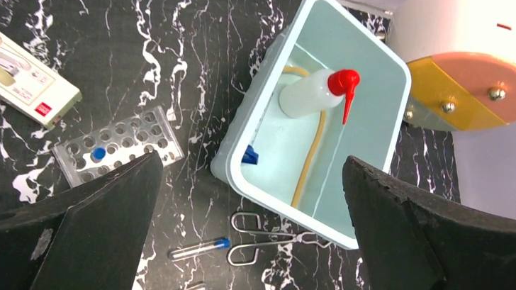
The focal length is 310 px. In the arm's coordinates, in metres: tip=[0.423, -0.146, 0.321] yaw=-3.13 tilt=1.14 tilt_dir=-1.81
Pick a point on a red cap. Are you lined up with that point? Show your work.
Red cap: at (344, 79)
Where the gripper would land if lowered vertically: (147, 175)
Offset right in the image ≈ 0.218 m
Offset up in the image ≈ 0.125 m
Image right, in the arm's axes = (cos(yaw), sin(yaw)) = (cos(-3.13), sin(-3.13)) = (-1.000, -0.012)
Image up, in the arm's axes = (-sin(yaw), cos(yaw)) = (0.012, -1.000)
Move = offset right × image right + offset up × image up = 0.218 × (-1.000, -0.012) + 0.125 × (0.012, -1.000) = (-0.216, -0.128) m
Target = tip + move = (0.423, -0.146) + (-0.216, -0.128) = (0.207, -0.274) m
Distance to move = √((-0.216)² + (-0.128)²) = 0.251 m
Lined up (within 0.02 m)? 0.251 ≥ 0.02, so no
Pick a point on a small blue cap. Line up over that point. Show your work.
Small blue cap: at (98, 153)
Where the gripper would land if lowered vertically: (147, 175)
Offset right in the image ≈ -0.064 m
Offset up in the image ≈ 0.019 m
Image right, in the arm's axes = (cos(yaw), sin(yaw)) = (cos(-3.13), sin(-3.13)) = (-1.000, -0.012)
Image up, in the arm's axes = (-sin(yaw), cos(yaw)) = (0.012, -1.000)
Move = offset right × image right + offset up × image up = -0.064 × (-1.000, -0.012) + 0.019 × (0.012, -1.000) = (0.064, -0.018) m
Target = tip + move = (0.423, -0.146) + (0.064, -0.018) = (0.487, -0.164) m
Distance to move = √(0.064² + (-0.018)²) = 0.066 m
Lined up before the move (within 0.02 m)? 0.066 ≥ 0.02, so no
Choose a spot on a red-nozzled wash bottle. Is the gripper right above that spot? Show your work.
Red-nozzled wash bottle: at (319, 91)
Where the gripper would land if lowered vertically: (147, 175)
Offset right in the image ≈ 0.209 m
Offset up in the image ≈ 0.119 m
Image right, in the arm's axes = (cos(yaw), sin(yaw)) = (cos(-3.13), sin(-3.13)) = (-1.000, -0.012)
Image up, in the arm's axes = (-sin(yaw), cos(yaw)) = (0.012, -1.000)
Move = offset right × image right + offset up × image up = 0.209 × (-1.000, -0.012) + 0.119 × (0.012, -1.000) = (-0.208, -0.122) m
Target = tip + move = (0.423, -0.146) + (-0.208, -0.122) = (0.215, -0.268) m
Distance to move = √((-0.208)² + (-0.122)²) = 0.241 m
Lined up (within 0.02 m)? 0.241 ≥ 0.02, so no
